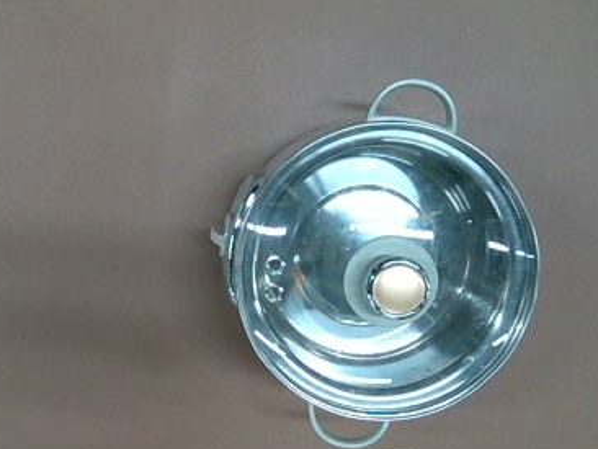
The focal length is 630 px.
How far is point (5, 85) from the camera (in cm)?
62.3
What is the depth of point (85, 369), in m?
0.655
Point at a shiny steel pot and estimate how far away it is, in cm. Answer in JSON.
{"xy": [383, 271], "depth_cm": 45.1}
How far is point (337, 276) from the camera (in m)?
0.584
